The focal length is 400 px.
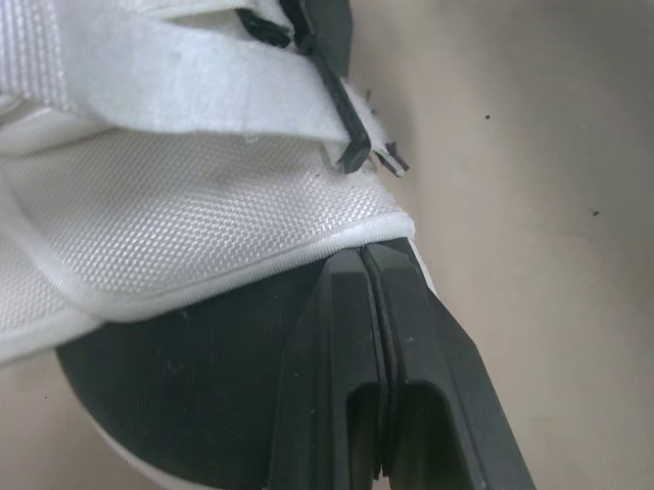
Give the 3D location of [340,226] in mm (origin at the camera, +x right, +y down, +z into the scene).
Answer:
(3, -4, 93)

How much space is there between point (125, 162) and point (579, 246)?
0.536 feet

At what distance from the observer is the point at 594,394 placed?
5.12 inches

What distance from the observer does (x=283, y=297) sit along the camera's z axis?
8.9 cm

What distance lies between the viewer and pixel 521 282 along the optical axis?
0.512ft

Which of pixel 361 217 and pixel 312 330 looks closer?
pixel 312 330

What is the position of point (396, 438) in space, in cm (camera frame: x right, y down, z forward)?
(1.1, 3.0, 6.2)

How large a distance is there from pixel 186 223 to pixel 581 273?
146 millimetres

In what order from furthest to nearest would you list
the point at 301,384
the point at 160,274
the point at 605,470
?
the point at 605,470
the point at 160,274
the point at 301,384

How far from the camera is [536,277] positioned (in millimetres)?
156

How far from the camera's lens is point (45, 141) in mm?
84

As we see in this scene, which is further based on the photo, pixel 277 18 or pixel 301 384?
pixel 277 18

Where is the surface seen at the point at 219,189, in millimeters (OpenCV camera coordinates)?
(-24, -13, 90)

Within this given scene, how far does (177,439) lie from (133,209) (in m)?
0.05

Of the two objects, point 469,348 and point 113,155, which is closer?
point 469,348

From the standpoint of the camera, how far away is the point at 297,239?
9.1 centimetres

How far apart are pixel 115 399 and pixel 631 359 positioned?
0.511ft

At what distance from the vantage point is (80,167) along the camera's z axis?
8.6cm

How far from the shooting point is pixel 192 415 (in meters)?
0.08

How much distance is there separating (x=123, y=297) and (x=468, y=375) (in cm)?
6.9

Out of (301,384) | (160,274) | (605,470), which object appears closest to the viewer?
(301,384)

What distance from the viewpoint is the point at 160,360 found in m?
0.09
